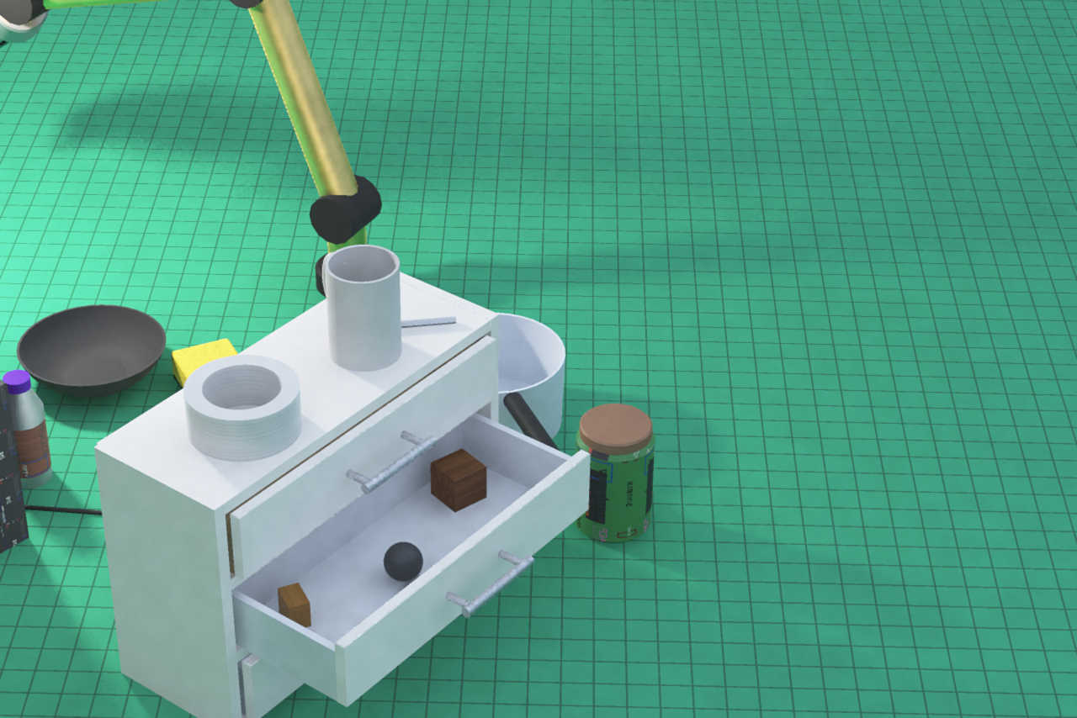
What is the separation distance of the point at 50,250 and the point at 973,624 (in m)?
1.33

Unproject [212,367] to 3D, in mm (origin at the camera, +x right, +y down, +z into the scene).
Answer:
(-314, 9, 2145)

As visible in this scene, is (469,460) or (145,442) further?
(469,460)

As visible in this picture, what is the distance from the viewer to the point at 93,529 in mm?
2470

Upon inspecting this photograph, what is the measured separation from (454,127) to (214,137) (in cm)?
35.0

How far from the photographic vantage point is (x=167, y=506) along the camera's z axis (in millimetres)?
2083

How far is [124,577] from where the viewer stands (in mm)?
2187

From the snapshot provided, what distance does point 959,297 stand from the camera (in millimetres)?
2896

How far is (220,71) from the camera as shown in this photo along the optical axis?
3.41 meters

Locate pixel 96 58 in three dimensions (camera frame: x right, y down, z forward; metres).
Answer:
(-0.683, -0.465, 3.435)

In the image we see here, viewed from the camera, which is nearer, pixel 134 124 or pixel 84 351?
pixel 84 351

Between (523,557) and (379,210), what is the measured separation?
28.73 inches

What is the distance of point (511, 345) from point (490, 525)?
52.8cm

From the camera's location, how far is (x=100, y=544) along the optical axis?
2448mm

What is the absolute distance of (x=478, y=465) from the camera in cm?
232.9

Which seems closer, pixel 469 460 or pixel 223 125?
pixel 469 460

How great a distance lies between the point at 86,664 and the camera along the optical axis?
2285 millimetres

